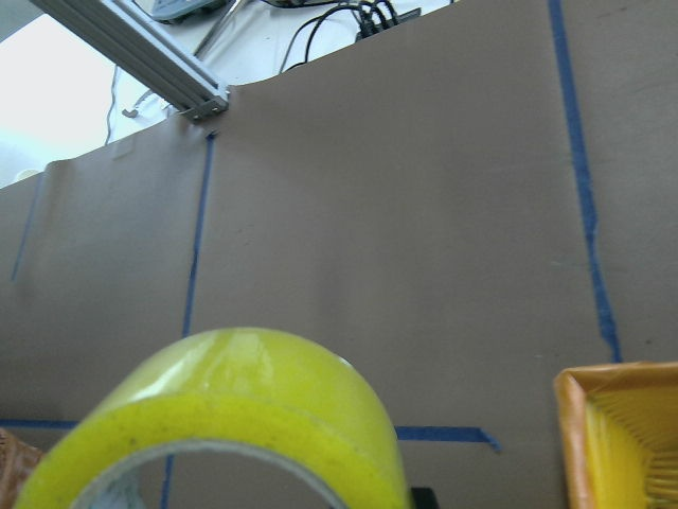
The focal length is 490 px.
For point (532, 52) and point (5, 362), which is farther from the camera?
Point (5, 362)

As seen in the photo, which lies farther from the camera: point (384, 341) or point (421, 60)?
Point (421, 60)

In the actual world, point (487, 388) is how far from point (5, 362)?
67.0 cm

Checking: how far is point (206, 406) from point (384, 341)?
30.8 cm

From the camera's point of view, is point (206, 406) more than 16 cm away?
No

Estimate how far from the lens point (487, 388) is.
35.0 cm

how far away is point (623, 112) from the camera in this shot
36.6 cm

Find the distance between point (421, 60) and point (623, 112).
19.6 cm

